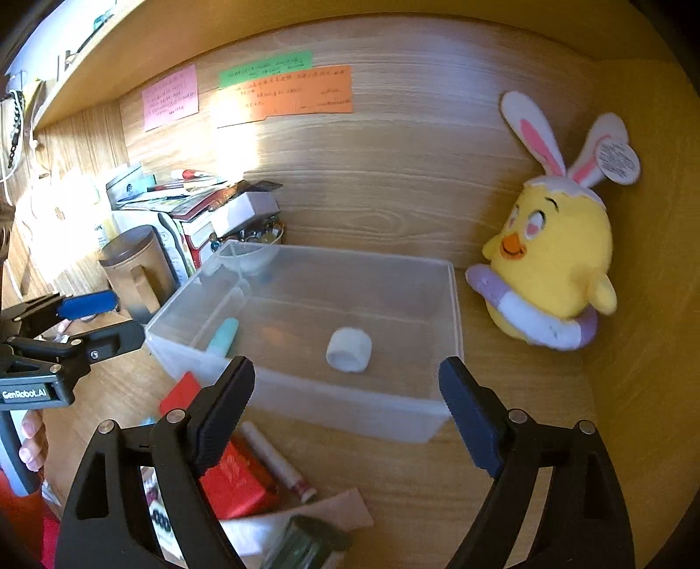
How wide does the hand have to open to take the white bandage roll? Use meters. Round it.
0.04
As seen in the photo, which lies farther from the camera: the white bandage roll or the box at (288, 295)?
box
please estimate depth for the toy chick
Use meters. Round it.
0.19
